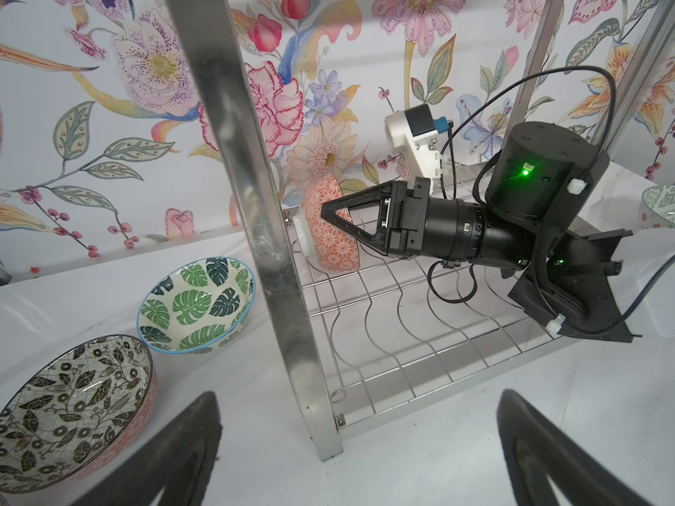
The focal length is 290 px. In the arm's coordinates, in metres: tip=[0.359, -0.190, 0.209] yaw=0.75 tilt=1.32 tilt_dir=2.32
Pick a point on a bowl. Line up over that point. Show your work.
Bowl: at (335, 250)
Spot straight below the gripper: below the picture
Gap right in the picture ~ -0.028 m
Gap up in the picture ~ 0.187 m
Picture right, in the arm's axes = (cos(yaw), sin(yaw)) = (cos(0.75), sin(0.75)) = (0.732, 0.682)
Picture up, in the arm's axes = (-sin(yaw), cos(yaw)) = (-0.682, 0.732)
Move = gap right * picture right + gap up * picture up = -0.028 * (0.732, 0.682) + 0.187 * (-0.682, 0.732) = (-0.148, 0.118) m
Target = tip + move = (0.359, -0.190) + (-0.148, 0.118) = (0.211, -0.072) m
Length of the move = sqrt((-0.148)**2 + 0.118**2) = 0.189 m
Lined up to begin with (within 0.02 m)? 0.189 >= 0.02, so no
